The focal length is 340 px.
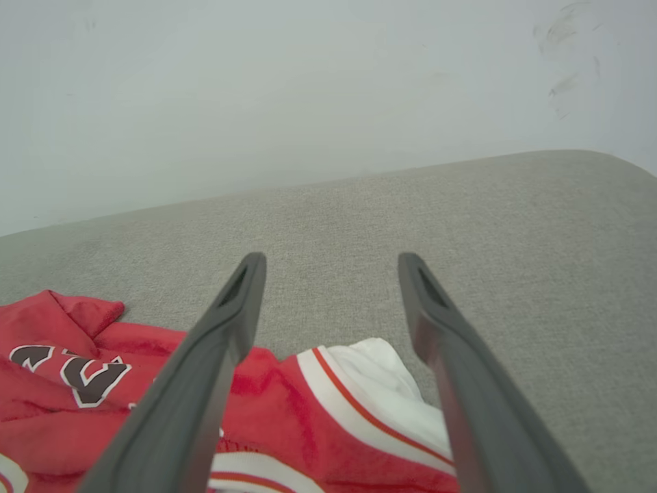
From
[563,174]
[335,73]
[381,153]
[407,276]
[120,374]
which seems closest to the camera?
[407,276]

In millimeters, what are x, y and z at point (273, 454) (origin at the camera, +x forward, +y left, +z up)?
(161, 27, -101)

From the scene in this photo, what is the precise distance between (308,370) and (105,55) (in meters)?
0.648

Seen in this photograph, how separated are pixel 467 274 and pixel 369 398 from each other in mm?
157

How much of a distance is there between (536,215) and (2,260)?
2.227ft

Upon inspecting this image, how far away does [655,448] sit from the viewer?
165mm

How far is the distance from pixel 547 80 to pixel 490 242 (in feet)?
1.407

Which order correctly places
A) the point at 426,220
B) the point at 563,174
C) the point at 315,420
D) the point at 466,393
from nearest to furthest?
the point at 466,393 → the point at 315,420 → the point at 426,220 → the point at 563,174

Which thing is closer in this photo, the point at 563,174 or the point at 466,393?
the point at 466,393

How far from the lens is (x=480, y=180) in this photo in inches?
15.53

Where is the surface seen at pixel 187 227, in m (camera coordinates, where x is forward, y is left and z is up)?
(0.415, 0.176, 0.024)

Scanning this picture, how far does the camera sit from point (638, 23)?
1.599 feet

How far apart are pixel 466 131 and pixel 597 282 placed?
0.427 metres

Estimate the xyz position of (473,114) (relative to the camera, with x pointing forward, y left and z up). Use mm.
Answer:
(584, -257, 234)

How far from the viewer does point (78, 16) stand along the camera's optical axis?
51.1 centimetres

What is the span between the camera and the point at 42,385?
0.222 meters

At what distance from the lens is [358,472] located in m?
0.151

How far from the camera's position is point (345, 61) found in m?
0.540

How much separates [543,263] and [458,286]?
7.5 cm

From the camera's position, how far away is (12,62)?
1.814 feet

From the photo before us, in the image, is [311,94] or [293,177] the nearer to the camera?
[311,94]

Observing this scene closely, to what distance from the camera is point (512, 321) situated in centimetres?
23.4

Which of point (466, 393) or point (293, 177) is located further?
point (293, 177)
